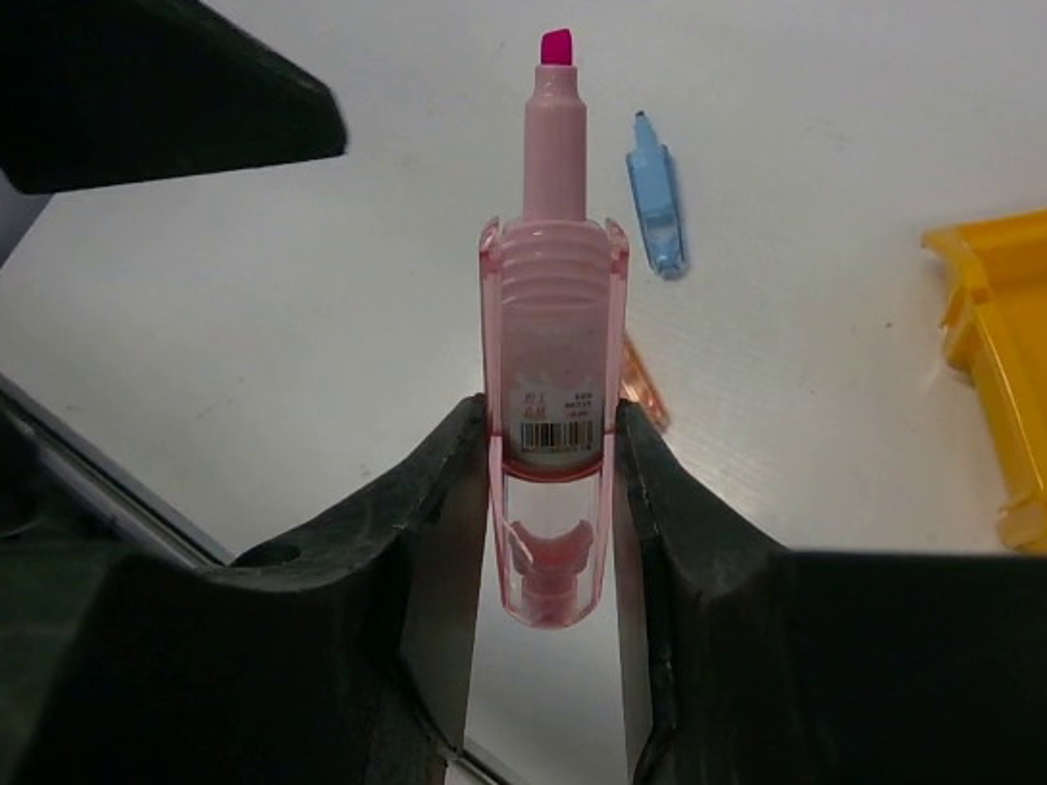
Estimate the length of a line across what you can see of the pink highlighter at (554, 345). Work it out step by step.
Actual size ≈ 11.6 cm
Edge pixels: (554, 31), (554, 626)
Apparent size = 626 - 31 = 595 px
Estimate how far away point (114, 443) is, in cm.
50.3
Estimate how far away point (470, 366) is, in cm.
45.1
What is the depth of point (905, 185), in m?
0.418
